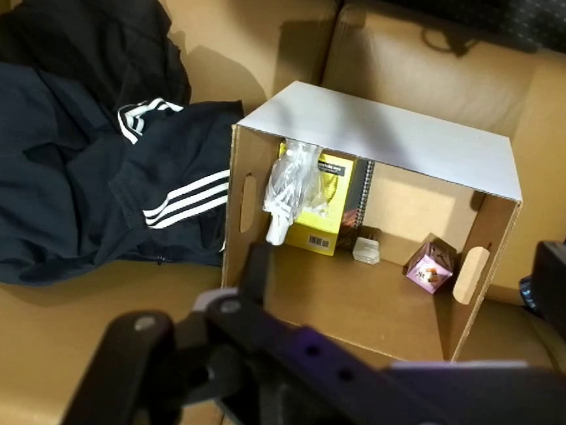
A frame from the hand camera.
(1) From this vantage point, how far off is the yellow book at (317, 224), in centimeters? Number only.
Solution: 86.3
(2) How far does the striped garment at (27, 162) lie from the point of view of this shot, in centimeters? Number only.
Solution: 72.7
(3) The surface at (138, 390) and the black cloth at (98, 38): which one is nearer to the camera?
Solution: surface at (138, 390)
